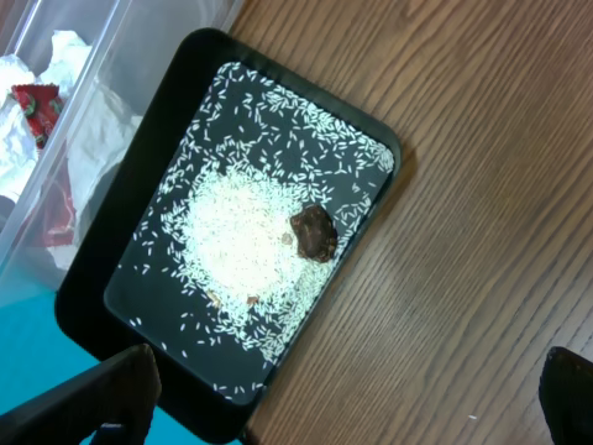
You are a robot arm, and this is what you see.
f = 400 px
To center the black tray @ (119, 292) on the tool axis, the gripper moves 20.6 centimetres left and 13.5 centimetres down.
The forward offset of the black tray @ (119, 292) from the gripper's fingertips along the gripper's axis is 22.5 centimetres.
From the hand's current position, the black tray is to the left.
